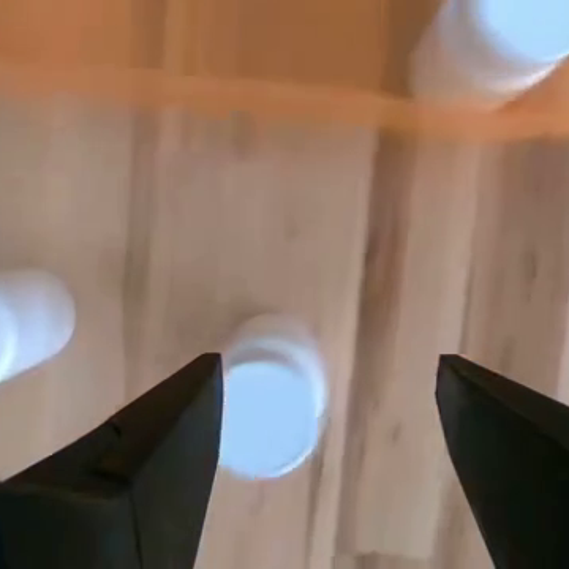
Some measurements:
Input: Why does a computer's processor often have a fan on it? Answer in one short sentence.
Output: The fan carries heat away so the processor doesn't overheat.
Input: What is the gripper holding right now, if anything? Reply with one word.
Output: Nothing
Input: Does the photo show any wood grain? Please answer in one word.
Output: Yes
Input: For this frame, decide whether the end effector is aligned with the pill bottle seen at x=267, y=394 to within 0.63 in. Yes or no?
Output: no
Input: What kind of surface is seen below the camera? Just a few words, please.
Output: A light brown wooden surface
